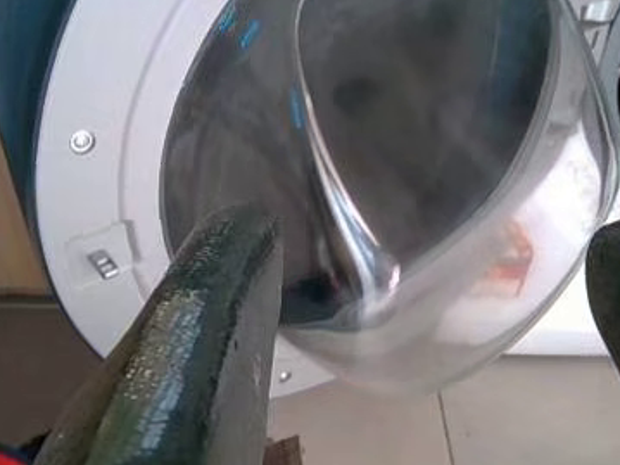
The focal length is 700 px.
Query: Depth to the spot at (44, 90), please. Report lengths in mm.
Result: 314 mm
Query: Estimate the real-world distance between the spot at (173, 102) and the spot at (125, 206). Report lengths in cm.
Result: 6.1 cm
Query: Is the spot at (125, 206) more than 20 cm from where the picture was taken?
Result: yes
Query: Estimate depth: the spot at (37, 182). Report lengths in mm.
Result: 338 mm
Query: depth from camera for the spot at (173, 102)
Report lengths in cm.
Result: 35.1 cm
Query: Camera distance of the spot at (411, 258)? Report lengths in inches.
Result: 16.3 in
